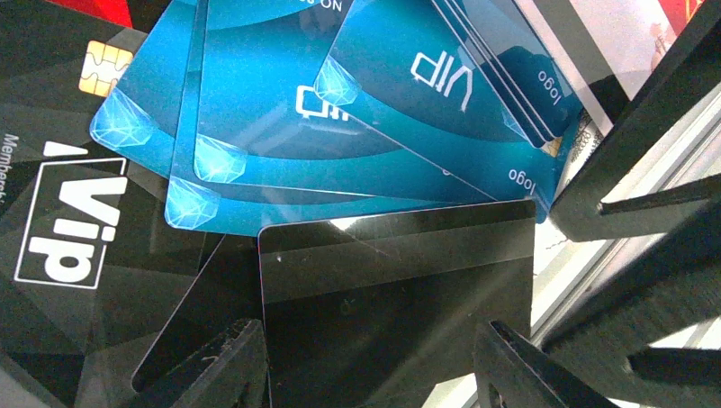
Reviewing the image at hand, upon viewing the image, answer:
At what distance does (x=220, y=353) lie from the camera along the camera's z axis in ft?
0.25

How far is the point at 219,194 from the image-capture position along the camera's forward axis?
0.09 m

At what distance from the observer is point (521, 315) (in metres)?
0.13

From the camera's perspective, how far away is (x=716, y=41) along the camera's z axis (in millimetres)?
93

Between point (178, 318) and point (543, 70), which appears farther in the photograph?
point (543, 70)

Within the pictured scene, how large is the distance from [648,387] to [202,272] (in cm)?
9.9

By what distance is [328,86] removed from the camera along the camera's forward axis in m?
0.10

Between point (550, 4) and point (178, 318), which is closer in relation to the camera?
point (178, 318)

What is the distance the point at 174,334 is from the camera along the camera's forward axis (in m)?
0.09

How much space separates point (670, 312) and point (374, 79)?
80mm

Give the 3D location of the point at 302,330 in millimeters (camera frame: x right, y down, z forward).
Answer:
(-15, 32, 100)

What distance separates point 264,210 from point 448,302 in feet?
0.20

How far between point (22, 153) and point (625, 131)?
149 mm

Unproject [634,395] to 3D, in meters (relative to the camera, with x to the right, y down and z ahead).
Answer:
(0.057, 0.040, 0.080)

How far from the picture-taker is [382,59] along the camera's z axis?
103 millimetres

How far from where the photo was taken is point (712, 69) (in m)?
0.10

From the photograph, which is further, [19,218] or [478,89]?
[478,89]

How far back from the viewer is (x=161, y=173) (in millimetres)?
88

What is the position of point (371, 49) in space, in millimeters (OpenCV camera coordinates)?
(3, -41, 102)

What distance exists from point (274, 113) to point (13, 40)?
0.174 ft
